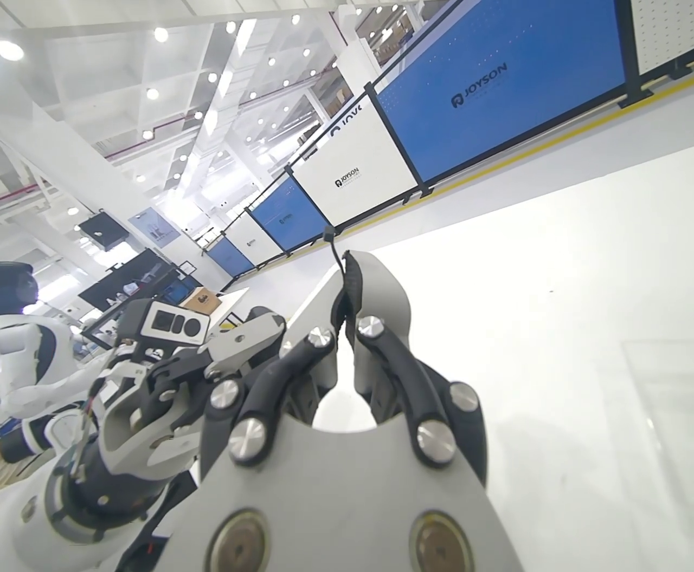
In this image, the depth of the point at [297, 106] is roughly 595 centimeters.
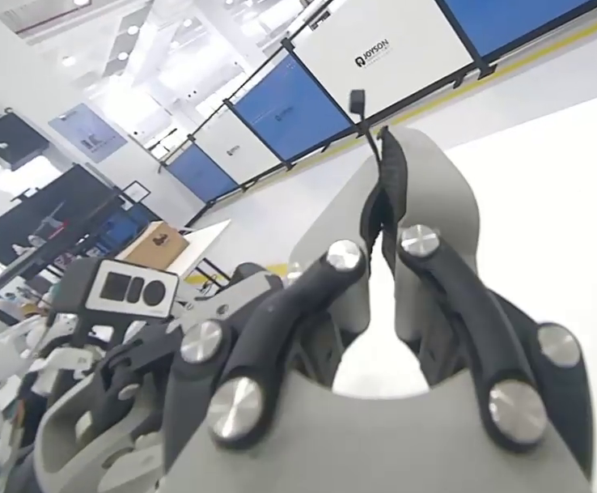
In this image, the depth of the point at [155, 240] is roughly 169 centimeters.
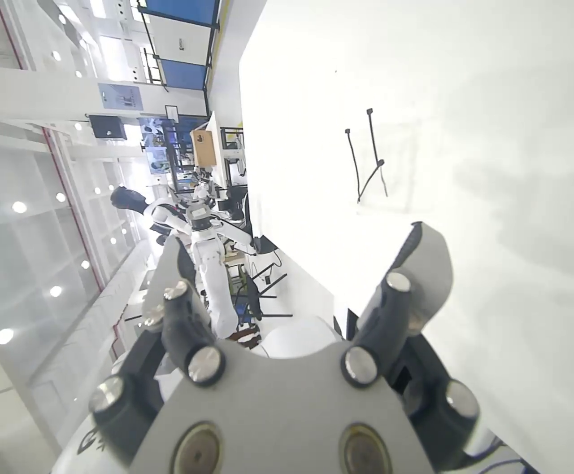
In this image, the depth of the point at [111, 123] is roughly 433 centimeters.
